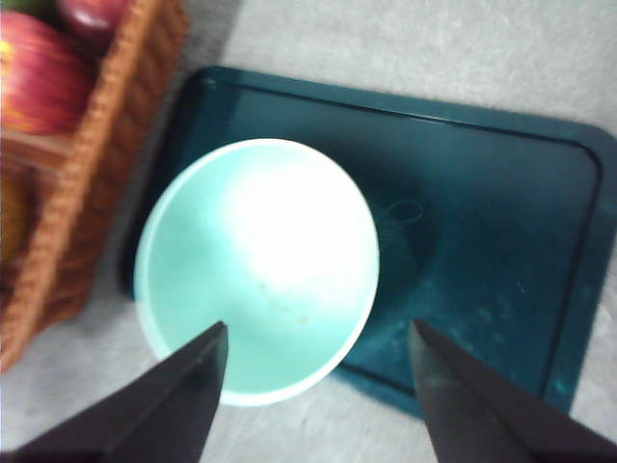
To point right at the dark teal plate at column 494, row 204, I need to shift 9 cm to the right and 0 cm up.
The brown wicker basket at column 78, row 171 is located 19 cm from the end effector's fingertips.
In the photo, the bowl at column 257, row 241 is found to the left of the gripper.
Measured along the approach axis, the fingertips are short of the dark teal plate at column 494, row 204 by 11 cm.
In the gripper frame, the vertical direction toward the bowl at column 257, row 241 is down.
